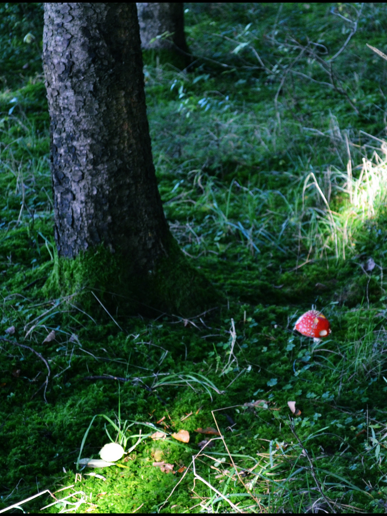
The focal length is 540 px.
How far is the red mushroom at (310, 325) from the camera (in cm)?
327.9
